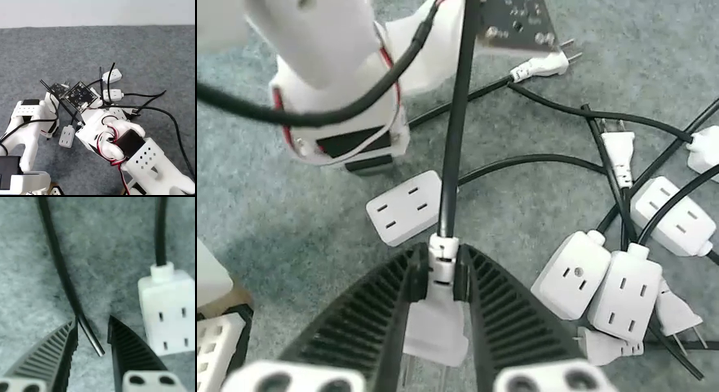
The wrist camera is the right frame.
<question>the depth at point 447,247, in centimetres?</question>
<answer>12.7 cm</answer>
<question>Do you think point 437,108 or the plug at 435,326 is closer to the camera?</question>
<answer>the plug at 435,326</answer>
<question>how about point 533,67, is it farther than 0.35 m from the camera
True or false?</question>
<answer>false</answer>
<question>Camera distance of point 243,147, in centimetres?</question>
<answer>25.7 cm</answer>
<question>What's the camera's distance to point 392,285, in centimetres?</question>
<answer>10.5 cm</answer>
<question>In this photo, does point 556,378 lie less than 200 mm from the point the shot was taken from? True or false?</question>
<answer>true</answer>
